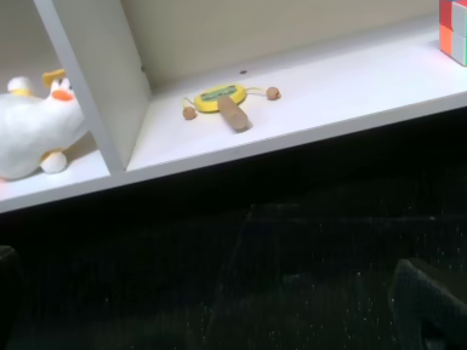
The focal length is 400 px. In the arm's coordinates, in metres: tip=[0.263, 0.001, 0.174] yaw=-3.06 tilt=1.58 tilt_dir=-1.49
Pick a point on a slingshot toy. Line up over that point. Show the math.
Slingshot toy: pixel (223, 105)
Going straight down, the gripper lands: below the picture
Gap right in the picture ≈ -0.014 m
Gap up in the picture ≈ 0.260 m
Picture right, in the arm's axes = (cos(yaw), sin(yaw)) = (cos(-3.06), sin(-3.06)) = (-0.997, -0.082)
Picture up, in the arm's axes = (-sin(yaw), cos(yaw)) = (0.082, -0.997)
Move = gap right * picture right + gap up * picture up = -0.014 * (-0.997, -0.082) + 0.260 * (0.082, -0.997) = (0.035, -0.258) m
New position = tip + move = (0.263, 0.001) + (0.035, -0.258) = (0.298, -0.257) m
Distance to move = sqrt(0.035^2 + (-0.258)^2) = 0.260 m
Lined up to begin with (within 0.02 m)? 0.260 >= 0.02, so no
